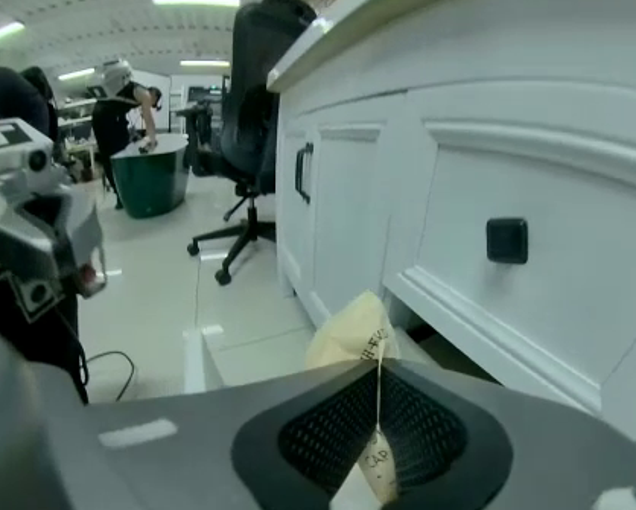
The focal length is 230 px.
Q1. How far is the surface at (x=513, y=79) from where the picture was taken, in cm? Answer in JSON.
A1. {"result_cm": 8.9}

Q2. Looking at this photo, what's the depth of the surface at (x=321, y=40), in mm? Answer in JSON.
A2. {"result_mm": 281}

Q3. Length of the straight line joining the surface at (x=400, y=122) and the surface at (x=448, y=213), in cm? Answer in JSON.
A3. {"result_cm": 10.9}

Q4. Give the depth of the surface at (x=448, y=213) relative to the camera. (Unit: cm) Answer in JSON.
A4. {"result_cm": 16.7}

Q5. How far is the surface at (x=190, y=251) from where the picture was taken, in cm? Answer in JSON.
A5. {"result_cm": 125.8}

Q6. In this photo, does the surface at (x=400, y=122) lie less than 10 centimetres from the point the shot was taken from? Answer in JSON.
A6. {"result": false}

